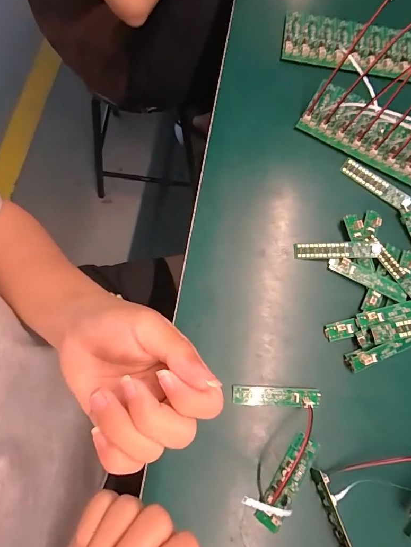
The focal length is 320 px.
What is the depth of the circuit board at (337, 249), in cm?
34.2
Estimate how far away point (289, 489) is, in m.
0.28
